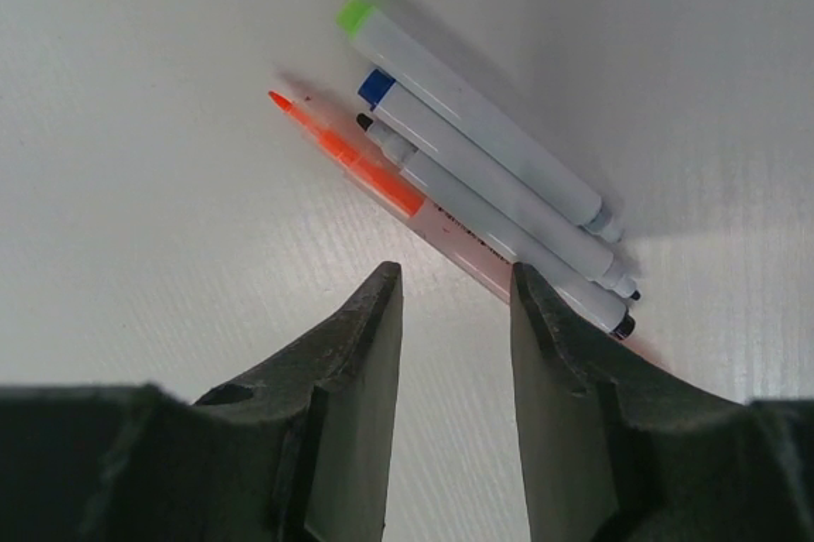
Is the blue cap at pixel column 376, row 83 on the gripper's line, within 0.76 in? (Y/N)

N.

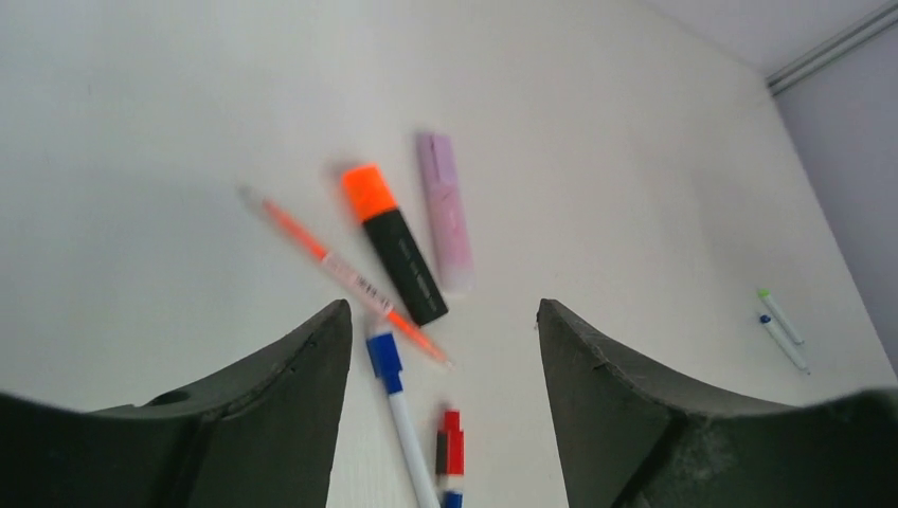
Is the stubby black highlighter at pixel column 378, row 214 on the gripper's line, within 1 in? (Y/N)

N.

